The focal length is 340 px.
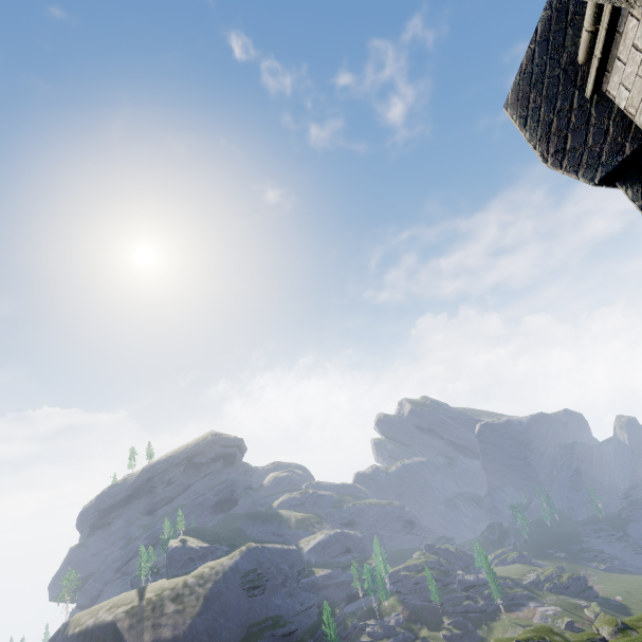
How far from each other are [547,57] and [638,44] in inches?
53.8

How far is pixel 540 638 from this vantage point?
44545 millimetres

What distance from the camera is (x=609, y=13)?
2.81 meters

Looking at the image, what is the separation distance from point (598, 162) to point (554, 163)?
1.58 ft

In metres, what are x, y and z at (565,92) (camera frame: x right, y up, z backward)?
(2.77, 2.59, -3.76)

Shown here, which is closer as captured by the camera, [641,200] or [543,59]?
[641,200]

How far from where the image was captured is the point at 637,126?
10.5 feet

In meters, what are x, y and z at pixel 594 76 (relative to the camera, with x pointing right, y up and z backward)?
(2.74, 2.45, -3.32)

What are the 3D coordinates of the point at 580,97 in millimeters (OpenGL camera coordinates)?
(2831, 2442, -3622)

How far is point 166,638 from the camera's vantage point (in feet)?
251

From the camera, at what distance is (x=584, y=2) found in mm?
3505

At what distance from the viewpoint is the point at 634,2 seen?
2.22 m

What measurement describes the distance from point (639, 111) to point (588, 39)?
3.13 ft

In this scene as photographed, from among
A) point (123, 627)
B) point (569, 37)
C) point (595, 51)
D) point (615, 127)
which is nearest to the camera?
point (595, 51)

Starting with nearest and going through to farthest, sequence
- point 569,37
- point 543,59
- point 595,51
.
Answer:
point 595,51 < point 569,37 < point 543,59

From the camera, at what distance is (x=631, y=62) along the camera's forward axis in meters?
2.93

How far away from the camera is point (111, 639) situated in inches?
3052

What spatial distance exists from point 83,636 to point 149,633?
18100mm

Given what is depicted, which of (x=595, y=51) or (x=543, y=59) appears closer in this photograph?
(x=595, y=51)

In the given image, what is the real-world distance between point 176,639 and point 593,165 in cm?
10836

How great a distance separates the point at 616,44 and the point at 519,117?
4.25ft

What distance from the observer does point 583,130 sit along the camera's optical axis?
362 cm

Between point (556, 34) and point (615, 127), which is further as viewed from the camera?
point (556, 34)
